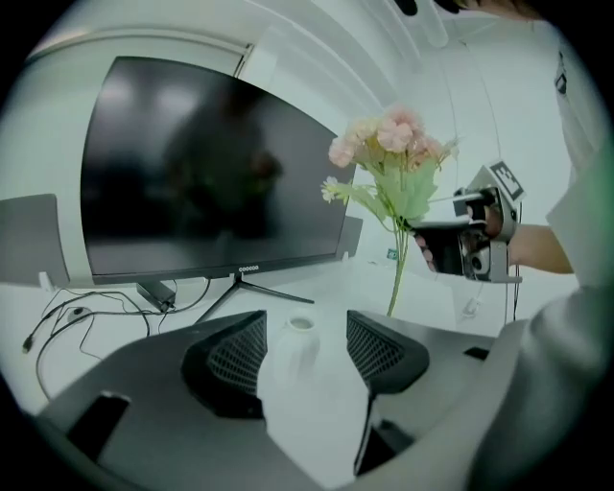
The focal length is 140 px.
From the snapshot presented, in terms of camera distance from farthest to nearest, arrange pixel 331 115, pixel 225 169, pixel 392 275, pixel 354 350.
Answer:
pixel 392 275 → pixel 331 115 → pixel 225 169 → pixel 354 350

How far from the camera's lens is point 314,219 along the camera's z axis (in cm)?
37.5

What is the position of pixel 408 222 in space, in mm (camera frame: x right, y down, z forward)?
(116, -24, 146)

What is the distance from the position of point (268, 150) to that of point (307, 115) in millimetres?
129

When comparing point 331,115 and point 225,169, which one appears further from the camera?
point 331,115

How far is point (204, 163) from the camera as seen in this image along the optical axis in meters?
0.177

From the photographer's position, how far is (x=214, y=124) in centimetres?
16.1

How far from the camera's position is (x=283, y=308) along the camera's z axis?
34.1cm

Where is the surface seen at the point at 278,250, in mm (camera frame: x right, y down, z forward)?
(-66, 17, 334)

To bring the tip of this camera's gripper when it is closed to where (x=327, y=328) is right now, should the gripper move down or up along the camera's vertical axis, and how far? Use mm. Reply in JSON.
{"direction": "down", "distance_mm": 142}

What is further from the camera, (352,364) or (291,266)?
(291,266)

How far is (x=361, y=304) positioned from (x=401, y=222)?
0.342m

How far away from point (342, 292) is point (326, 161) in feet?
1.312

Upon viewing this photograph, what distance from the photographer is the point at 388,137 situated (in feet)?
0.431

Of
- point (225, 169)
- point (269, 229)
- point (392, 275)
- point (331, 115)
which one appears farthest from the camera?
point (392, 275)

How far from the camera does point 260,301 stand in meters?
0.343

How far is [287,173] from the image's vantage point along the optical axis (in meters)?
0.278

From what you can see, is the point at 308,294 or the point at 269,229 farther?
the point at 308,294

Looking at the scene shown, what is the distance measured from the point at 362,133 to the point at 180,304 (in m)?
0.464

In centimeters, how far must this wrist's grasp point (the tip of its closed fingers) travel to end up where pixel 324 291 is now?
36.5

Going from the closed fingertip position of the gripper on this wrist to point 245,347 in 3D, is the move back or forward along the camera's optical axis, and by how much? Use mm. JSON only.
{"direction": "back", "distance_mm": 45}

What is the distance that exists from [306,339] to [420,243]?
0.187 metres

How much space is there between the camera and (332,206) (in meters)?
0.404

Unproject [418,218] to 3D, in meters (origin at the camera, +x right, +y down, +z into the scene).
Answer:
(0.125, -0.028, 0.137)

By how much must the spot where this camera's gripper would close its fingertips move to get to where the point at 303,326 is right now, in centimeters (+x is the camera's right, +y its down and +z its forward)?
(-1.2, 4.5, 4.7)

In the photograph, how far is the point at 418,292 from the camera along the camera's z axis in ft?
1.728

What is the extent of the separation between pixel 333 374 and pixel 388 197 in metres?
0.287
